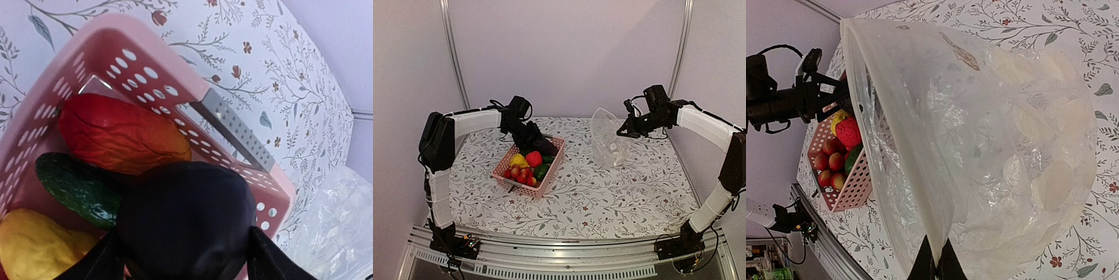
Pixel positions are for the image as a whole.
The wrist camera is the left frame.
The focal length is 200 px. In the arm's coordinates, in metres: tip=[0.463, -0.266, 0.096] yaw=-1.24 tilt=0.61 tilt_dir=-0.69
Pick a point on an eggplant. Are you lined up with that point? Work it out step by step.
Eggplant: at (186, 221)
Going straight down, the gripper lands at: (185, 237)
Error right in the image ~ -0.009 m
Error up in the image ~ 0.022 m
Image right, in the arm's axes = (cos(yaw), sin(yaw)) = (cos(-1.24), sin(-1.24)) = (0.325, -0.946)
Image up, in the arm's axes = (-sin(yaw), cos(yaw)) = (0.946, 0.325)
Move = error right * image right + error up * image up = -0.009 * (0.325, -0.946) + 0.022 * (0.946, 0.325) = (0.018, 0.016) m
New position = tip + move = (0.463, -0.266) + (0.018, 0.016) = (0.481, -0.250) m
Length of the move = sqrt(0.018**2 + 0.016**2) = 0.024 m
Lined up (within 0.02 m)? 0.024 >= 0.02, so no
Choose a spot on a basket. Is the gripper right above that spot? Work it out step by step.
Basket: at (146, 64)
Going straight down, the gripper lands at: (185, 237)
Error right in the image ~ -0.010 m
Error up in the image ~ 0.087 m
Image right, in the arm's axes = (cos(yaw), sin(yaw)) = (cos(-1.24), sin(-1.24)) = (0.325, -0.946)
Image up, in the arm's axes = (-sin(yaw), cos(yaw)) = (0.946, 0.325)
Move = error right * image right + error up * image up = -0.010 * (0.325, -0.946) + 0.087 * (0.946, 0.325) = (0.079, 0.038) m
New position = tip + move = (0.463, -0.266) + (0.079, 0.038) = (0.542, -0.228) m
Length of the move = sqrt(0.079**2 + 0.038**2) = 0.088 m
Lined up (within 0.02 m)? 0.088 >= 0.02, so no
